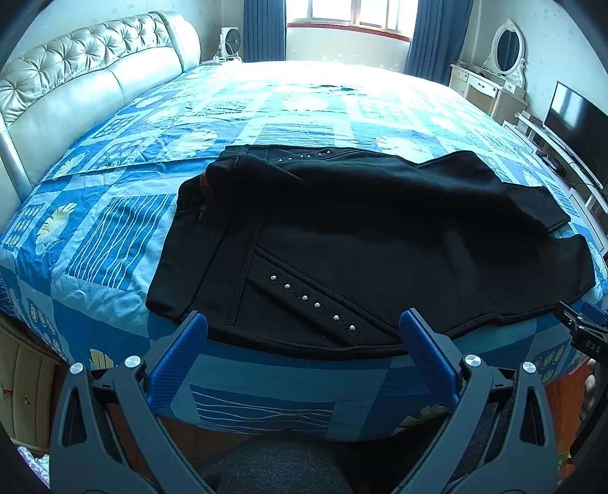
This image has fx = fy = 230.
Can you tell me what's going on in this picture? A gripper with two blue-padded fingers is held in front of a black garment with metal studs, laid out on a bed in a bedroom.
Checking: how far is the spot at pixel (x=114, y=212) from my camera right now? Close to 268 mm.
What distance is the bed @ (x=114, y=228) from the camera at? Looks like 250 mm.
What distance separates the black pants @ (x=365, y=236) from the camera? Maybe 234 mm.
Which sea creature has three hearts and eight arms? An octopus
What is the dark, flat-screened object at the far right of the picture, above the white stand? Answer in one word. Television
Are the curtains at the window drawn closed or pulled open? The curtains are pulled open.
